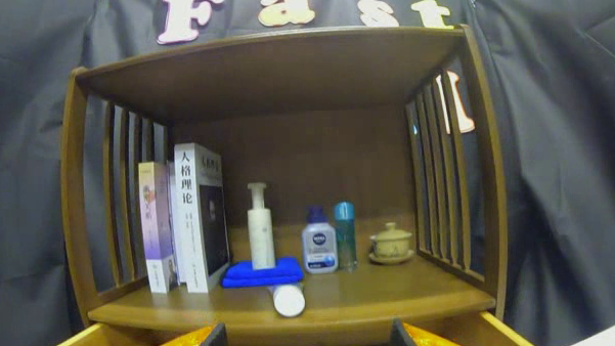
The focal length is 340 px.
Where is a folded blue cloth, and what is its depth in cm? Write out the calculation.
Location: (262, 273)
Opposite edges: (223, 277), (302, 269)
Span in pixels = sqrt((302 - 223)^2 + (277 - 269)^2) = 79 px
Actual span ≈ 13.2 cm
Depth = focal length * actual span / span in pixels = 340 * 13.2 / 79 = 56.8 cm
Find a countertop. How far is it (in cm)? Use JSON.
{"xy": [357, 297], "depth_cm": 43.9}
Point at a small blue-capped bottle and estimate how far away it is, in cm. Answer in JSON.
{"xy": [319, 246], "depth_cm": 59.3}
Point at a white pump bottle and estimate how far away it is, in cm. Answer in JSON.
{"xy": [260, 225], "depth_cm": 59.6}
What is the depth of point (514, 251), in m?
1.06
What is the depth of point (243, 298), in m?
0.46
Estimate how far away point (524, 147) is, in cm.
102.8
